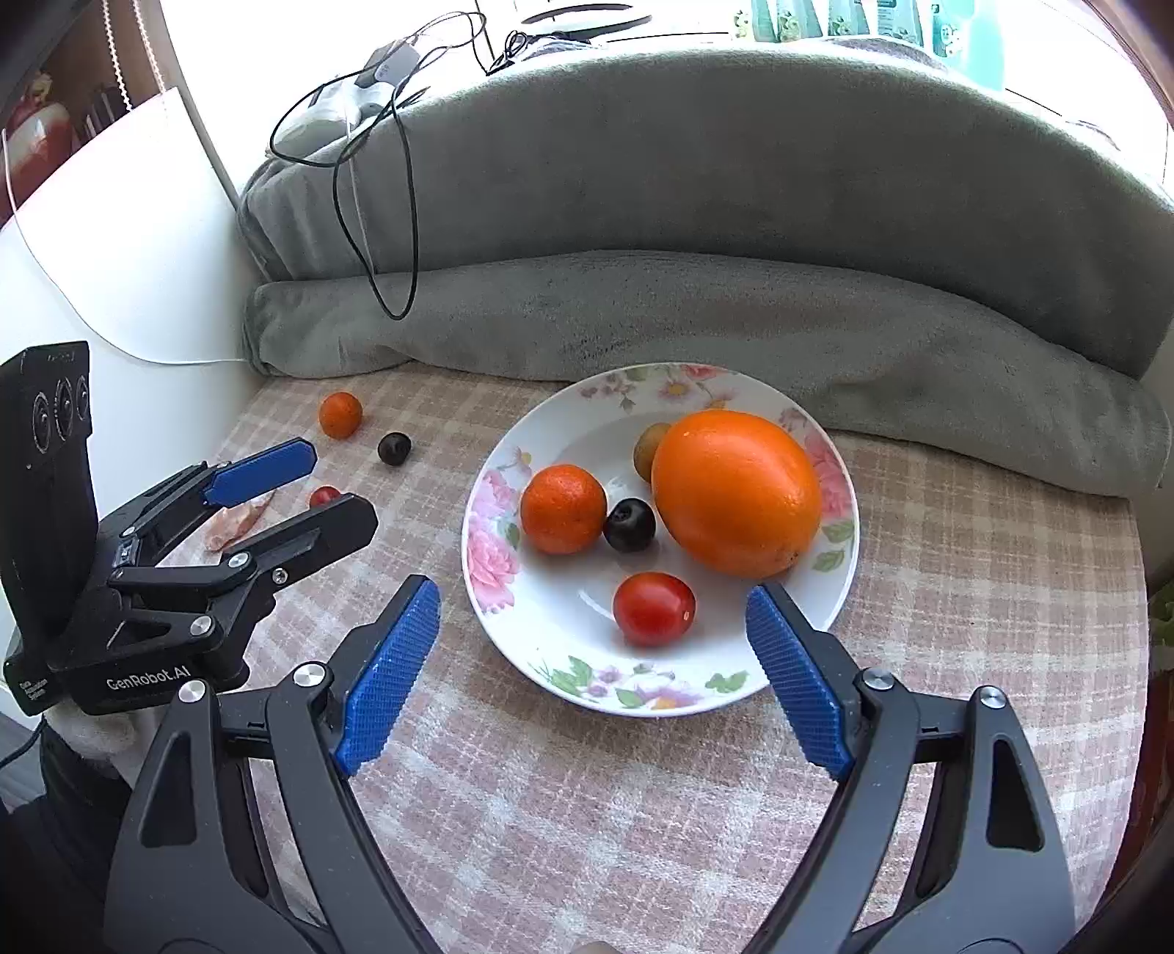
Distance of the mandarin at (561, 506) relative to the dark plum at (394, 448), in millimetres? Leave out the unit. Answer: 150
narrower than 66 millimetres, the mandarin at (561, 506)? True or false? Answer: True.
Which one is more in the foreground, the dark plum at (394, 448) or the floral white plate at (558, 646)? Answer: floral white plate
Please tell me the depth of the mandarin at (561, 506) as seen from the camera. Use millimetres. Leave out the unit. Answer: 195
